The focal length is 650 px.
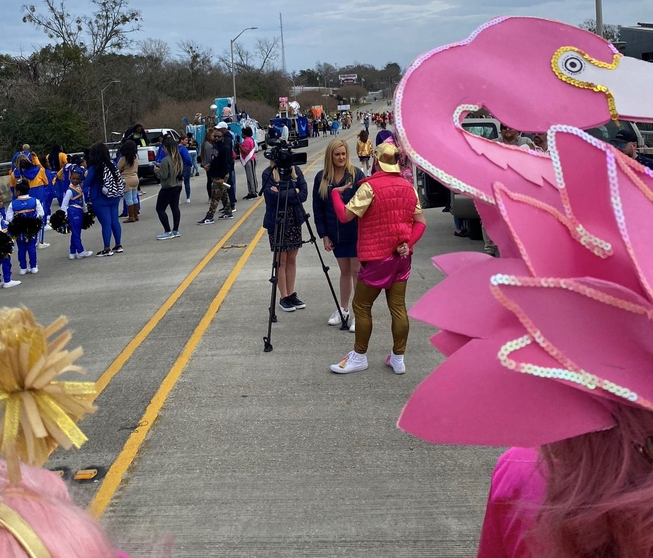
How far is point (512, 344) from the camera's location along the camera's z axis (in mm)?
858

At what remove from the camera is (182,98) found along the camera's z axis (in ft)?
207

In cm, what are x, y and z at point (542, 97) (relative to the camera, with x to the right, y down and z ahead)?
(36, -31, 110)

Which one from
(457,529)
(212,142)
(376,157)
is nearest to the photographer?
(457,529)

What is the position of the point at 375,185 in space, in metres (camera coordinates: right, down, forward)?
(0.37, -0.70, 4.92)

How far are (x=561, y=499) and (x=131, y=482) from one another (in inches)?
135

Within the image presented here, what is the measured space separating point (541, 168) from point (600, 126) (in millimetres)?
133

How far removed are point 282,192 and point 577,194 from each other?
5847 mm

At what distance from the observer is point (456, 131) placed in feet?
3.56

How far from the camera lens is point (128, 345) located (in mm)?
6480

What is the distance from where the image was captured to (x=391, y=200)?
4.96 meters

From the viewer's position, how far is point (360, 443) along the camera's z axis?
4.33m

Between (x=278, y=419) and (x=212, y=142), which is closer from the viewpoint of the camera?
(x=278, y=419)

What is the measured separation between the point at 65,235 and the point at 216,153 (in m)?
3.54

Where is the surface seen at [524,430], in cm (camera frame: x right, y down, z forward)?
(27, 21, 91)

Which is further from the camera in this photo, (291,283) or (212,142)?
(212,142)

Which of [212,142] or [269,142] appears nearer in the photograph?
[269,142]

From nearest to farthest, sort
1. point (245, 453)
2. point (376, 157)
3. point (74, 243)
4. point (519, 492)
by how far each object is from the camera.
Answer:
point (519, 492), point (245, 453), point (376, 157), point (74, 243)

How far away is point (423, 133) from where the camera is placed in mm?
1076

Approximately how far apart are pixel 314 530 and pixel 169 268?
7005mm

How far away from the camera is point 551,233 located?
924 millimetres

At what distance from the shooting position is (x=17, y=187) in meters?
9.84

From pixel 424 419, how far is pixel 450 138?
46 centimetres
